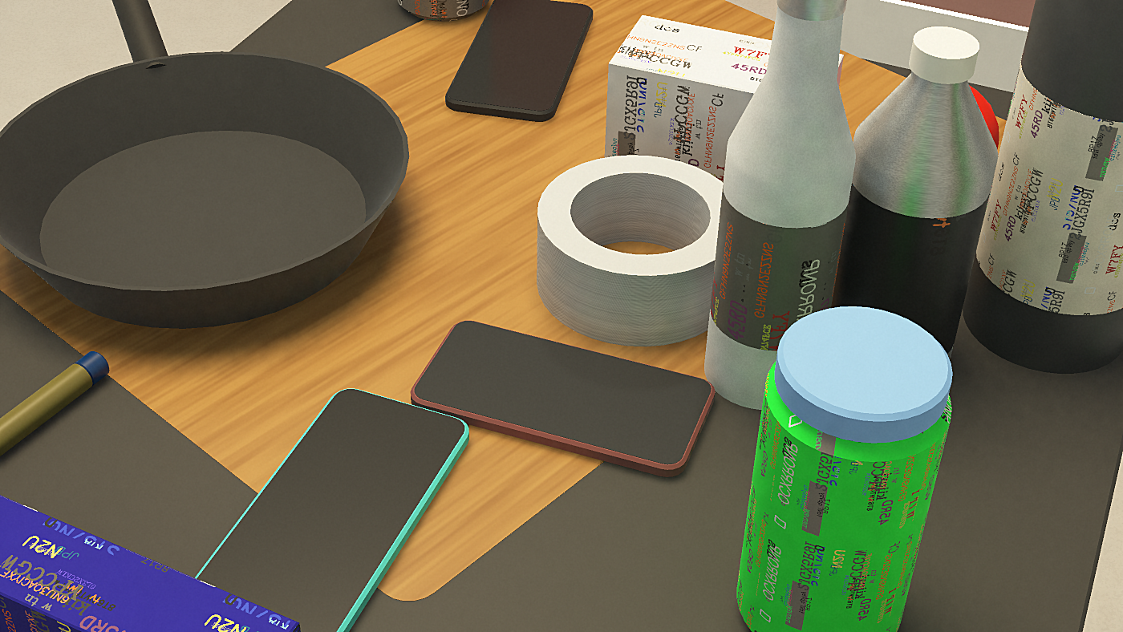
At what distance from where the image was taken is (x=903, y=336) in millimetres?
607

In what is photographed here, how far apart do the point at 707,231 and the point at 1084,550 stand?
0.25m

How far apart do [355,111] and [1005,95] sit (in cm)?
43.2

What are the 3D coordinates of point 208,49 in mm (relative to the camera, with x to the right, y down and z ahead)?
(-563, -425, 2471)

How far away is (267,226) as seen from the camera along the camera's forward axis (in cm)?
89.6

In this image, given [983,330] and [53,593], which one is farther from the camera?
[983,330]

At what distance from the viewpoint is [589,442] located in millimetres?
758

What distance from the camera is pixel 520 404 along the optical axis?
2.551 feet

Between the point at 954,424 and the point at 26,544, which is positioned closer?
the point at 26,544

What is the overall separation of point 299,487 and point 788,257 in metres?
0.25

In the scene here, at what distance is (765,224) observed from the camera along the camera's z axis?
0.72 metres

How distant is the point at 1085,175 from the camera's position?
2.429 feet

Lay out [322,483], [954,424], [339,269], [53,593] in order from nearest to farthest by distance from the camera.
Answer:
[53,593] → [322,483] → [954,424] → [339,269]

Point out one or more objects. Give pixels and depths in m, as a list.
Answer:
- phone [566, 397]: 0.782 m

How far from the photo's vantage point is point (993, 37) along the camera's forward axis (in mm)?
2155

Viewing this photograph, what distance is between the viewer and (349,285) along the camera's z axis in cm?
86.2

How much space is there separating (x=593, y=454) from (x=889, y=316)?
0.636 ft

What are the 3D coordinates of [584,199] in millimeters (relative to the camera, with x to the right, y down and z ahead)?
(13, -65, 862)
